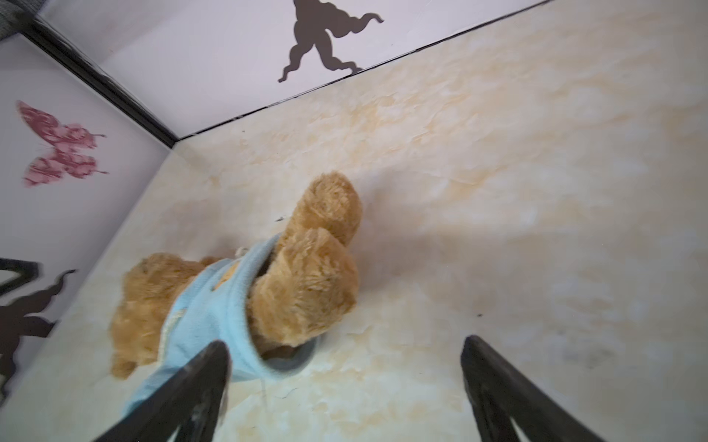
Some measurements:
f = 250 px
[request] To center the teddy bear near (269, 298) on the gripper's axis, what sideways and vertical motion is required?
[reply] Left 0.047 m, down 0.034 m
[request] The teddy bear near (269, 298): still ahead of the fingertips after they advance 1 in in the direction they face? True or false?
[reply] True
